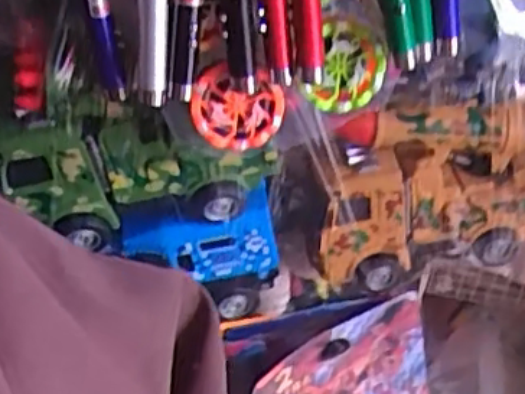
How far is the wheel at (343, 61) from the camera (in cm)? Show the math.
Endpoints: (359, 22), (330, 114)
True size: about 4.4 cm
Size in pixels = sqrt((359 - 330)^2 + (114 - 22)^2) = 96 px
Focal length: about 820 px
Distance = focal length * true size / size in pixels = 820 * 4.4 / 96 = 37.6 cm
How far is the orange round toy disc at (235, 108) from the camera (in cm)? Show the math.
Endpoints: (188, 106), (286, 106)
True size: about 4.4 cm
Size in pixels = 286 - 188 = 98 px
Distance = focal length * true size / size in pixels = 820 * 4.4 / 98 = 36.8 cm
